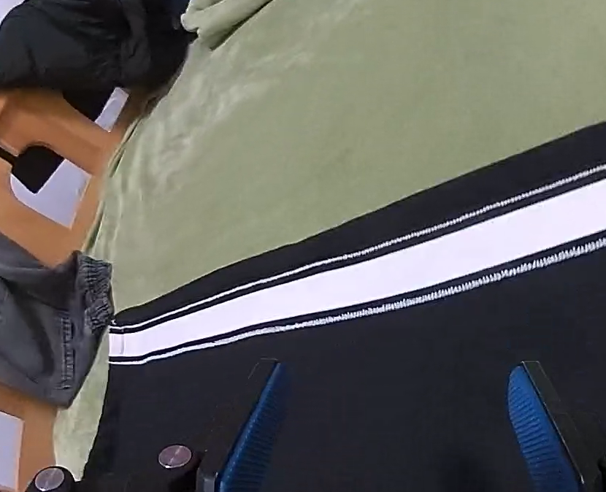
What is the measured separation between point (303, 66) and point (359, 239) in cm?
30.3

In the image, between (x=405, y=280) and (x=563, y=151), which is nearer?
(x=563, y=151)

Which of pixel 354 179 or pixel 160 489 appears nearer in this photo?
pixel 160 489

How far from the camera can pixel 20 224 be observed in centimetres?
72.9

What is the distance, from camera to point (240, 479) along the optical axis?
80mm

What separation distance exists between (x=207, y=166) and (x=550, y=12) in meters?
0.44

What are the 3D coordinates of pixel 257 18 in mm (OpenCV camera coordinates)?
(-100, -412, 752)

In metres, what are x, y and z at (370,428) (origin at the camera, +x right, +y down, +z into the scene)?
(0.035, 0.102, 0.237)

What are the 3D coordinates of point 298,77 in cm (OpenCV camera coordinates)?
(-1.0, -19.7, 50.9)

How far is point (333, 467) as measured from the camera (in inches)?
9.54

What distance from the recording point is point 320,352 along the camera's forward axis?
28.4cm

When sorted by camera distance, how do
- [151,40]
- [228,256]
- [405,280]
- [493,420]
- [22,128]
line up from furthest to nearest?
[151,40] → [22,128] → [228,256] → [405,280] → [493,420]

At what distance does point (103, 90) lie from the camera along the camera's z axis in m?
0.89

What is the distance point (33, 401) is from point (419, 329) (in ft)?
2.16

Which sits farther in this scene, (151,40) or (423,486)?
(151,40)

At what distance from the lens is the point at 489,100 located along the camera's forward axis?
28.8 centimetres

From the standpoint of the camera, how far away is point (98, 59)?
32.78 inches

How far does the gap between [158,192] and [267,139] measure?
26.6 cm

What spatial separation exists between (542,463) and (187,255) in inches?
18.27

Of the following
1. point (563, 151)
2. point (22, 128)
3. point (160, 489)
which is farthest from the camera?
point (22, 128)

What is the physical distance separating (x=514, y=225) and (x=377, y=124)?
174 mm

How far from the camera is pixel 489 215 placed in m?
0.24

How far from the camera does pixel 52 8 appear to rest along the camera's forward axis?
774mm
